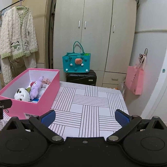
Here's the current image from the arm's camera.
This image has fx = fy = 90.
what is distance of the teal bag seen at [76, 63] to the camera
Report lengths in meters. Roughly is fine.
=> Roughly 1.00 meters from the viewpoint.
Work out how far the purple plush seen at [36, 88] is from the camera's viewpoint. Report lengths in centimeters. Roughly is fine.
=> That's 39 centimeters.
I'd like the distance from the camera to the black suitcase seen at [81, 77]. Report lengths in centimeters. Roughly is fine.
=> Its depth is about 108 centimeters.
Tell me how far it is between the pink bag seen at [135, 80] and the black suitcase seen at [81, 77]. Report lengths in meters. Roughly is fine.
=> 0.60 meters
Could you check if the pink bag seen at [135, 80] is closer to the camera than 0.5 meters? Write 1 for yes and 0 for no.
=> 0
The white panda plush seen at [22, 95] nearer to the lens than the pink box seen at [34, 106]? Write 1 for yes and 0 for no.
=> 0
